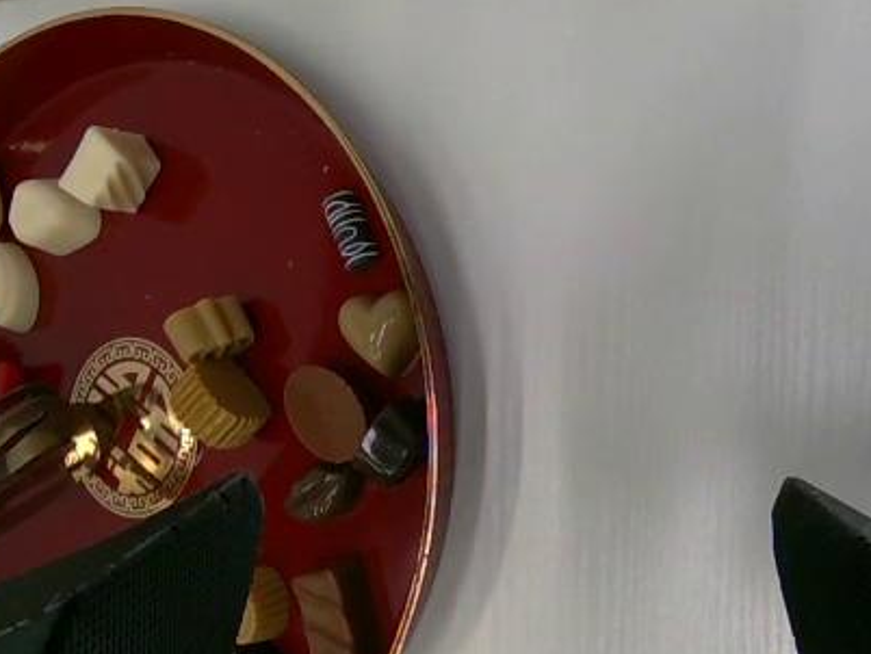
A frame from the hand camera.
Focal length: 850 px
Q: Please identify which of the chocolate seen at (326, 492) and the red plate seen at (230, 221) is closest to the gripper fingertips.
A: The chocolate.
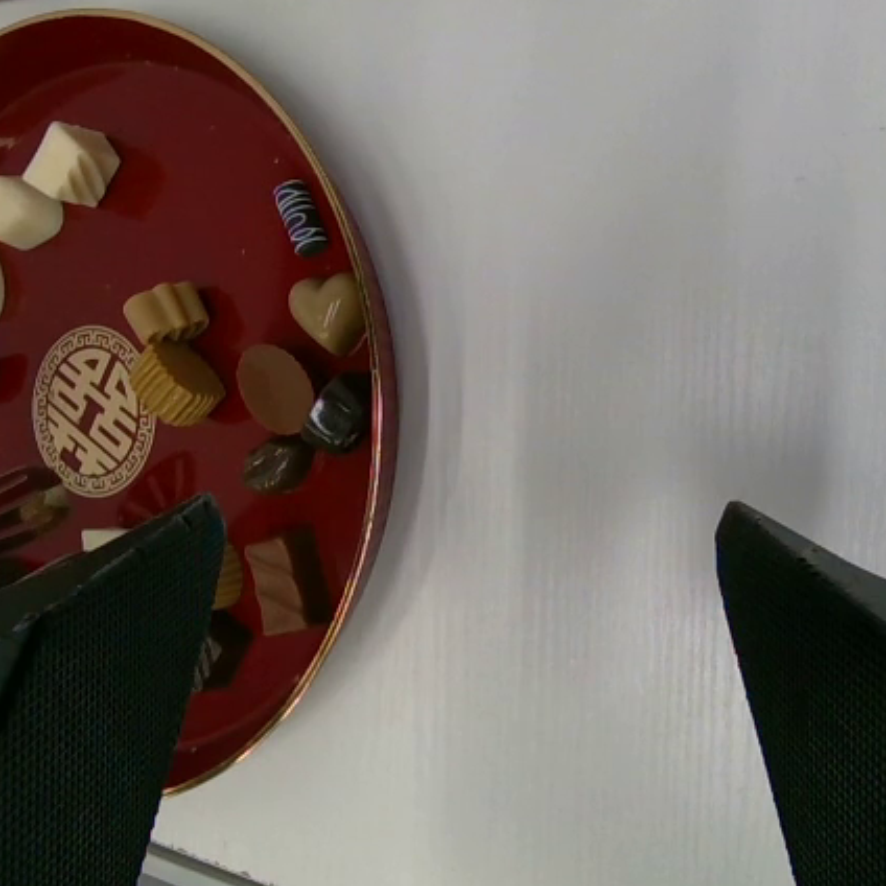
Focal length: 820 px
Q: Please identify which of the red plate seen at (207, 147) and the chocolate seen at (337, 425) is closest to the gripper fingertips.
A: The chocolate.
